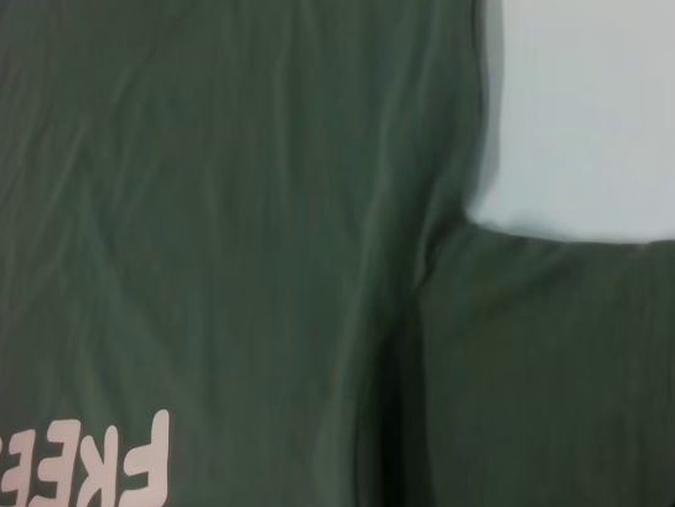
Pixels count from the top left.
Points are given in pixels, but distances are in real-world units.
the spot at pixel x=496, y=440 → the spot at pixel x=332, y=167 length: 6 inches
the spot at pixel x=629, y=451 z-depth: 8 inches
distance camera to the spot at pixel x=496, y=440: 9 inches
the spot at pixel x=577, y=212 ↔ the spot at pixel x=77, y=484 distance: 11 inches
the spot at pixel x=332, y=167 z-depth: 13 inches
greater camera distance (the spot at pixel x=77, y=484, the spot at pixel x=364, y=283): The spot at pixel x=77, y=484
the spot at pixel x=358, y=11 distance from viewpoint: 14 inches
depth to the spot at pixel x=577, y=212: 10 inches
